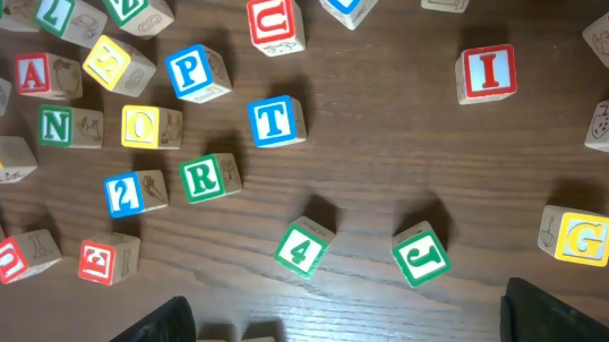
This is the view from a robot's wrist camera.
Prompt: camera frame: the location of the yellow cube at (x=151, y=122) relative to the yellow block at (x=108, y=60), as left/right, up/down, forward/back distances? No need to be exact.
Response: Right: 3 cm, then down: 5 cm, then back: 0 cm

Prompt: Name the horizontal side of the red-lettered cube at (x=110, y=249), as seen in the picture, where the gripper is.
Response: Right

Prompt: If the robot picked up the yellow cube at (x=151, y=122), which way would it have to carry it in the image to reach the red-lettered cube at (x=110, y=249), down or up?
Response: Down

